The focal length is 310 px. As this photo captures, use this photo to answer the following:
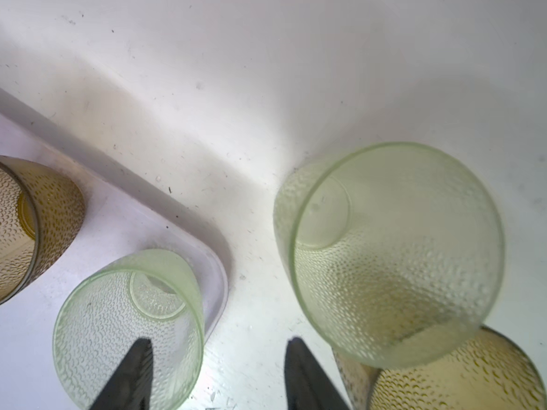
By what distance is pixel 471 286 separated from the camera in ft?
0.471

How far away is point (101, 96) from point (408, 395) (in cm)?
26.8

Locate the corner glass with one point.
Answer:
(128, 335)

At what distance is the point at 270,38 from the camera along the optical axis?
0.216 m

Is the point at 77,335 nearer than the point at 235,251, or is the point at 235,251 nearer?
the point at 77,335

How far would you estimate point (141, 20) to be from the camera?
0.656 ft

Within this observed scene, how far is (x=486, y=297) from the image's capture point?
0.137m

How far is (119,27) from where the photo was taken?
0.649 ft

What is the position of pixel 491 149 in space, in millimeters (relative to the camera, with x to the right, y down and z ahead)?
(151, -39, 251)

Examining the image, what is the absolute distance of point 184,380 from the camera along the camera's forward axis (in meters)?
0.164

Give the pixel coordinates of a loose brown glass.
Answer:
(457,399)

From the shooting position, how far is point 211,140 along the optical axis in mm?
218

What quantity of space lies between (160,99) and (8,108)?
111 mm

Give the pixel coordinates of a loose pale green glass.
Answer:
(389, 252)

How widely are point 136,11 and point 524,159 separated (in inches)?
11.54

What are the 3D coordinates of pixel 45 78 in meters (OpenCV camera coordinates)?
(-0.163, -0.084, 0.194)

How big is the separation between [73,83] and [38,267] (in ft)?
0.413

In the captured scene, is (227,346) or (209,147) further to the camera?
(227,346)

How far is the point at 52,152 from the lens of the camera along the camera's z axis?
0.199 meters

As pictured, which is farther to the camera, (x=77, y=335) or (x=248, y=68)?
(x=248, y=68)
